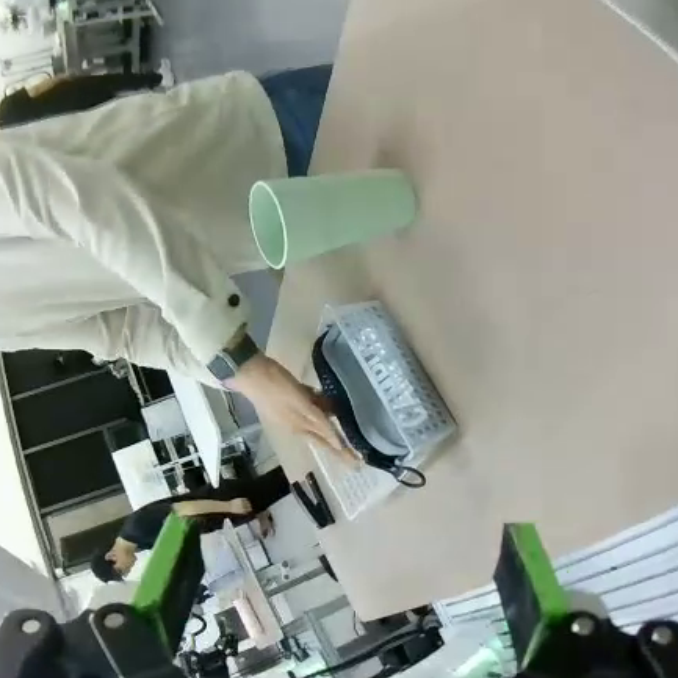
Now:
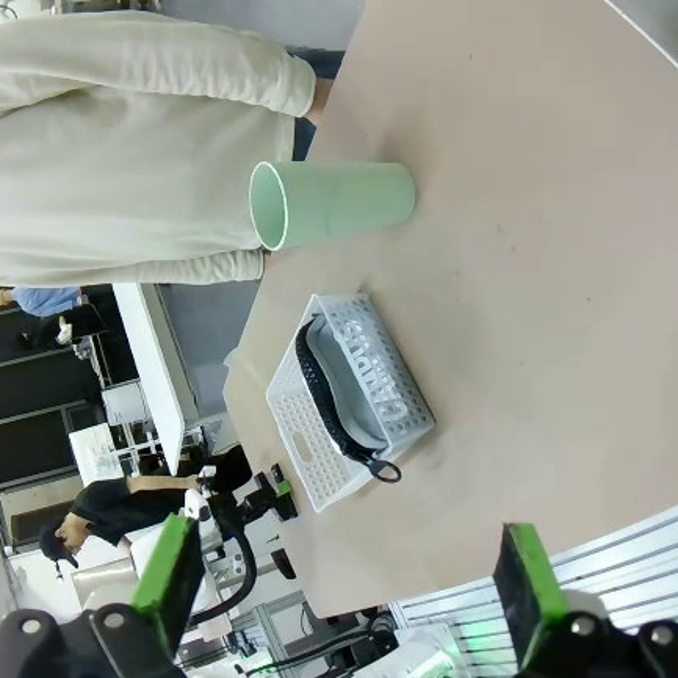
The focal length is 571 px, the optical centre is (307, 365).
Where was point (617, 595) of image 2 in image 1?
[647, 586]
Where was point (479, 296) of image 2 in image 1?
[486, 296]
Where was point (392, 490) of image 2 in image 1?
[418, 495]
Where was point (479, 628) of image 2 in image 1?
hidden
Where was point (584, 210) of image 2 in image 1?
[580, 202]
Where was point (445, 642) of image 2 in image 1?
[488, 638]
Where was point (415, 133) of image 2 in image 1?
[409, 137]
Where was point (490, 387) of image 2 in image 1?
[505, 386]
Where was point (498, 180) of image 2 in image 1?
[493, 178]
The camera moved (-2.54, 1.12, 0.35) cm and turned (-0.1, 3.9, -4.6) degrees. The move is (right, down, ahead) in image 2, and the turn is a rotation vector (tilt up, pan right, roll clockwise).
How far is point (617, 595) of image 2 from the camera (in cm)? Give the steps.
Same point in image 1: (647, 586)
Lens distortion: too large to triangulate
Depth by eye ~ 51.7 cm
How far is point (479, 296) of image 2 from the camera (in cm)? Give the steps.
Same point in image 1: (486, 296)
Lens distortion: too large to triangulate
Depth by eye ~ 51.0 cm
